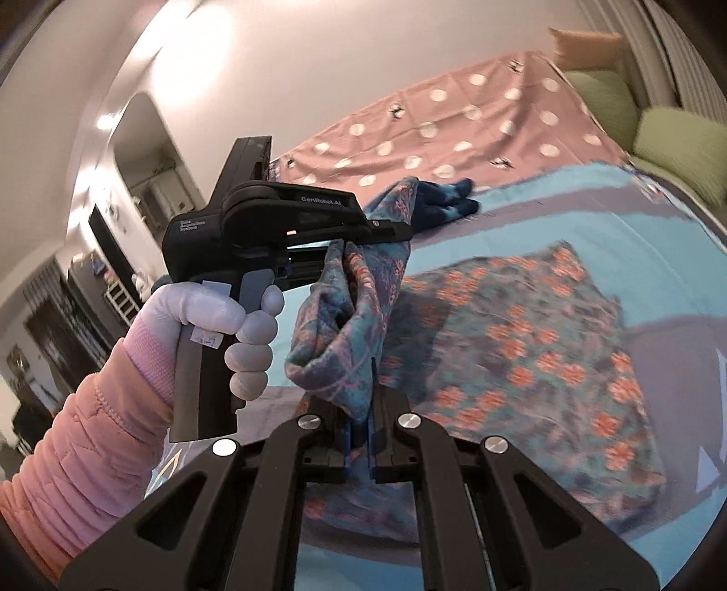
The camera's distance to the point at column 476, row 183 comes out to 2.5 feet.
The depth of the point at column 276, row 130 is 4.4 feet.
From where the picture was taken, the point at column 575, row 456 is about 0.4 feet away.
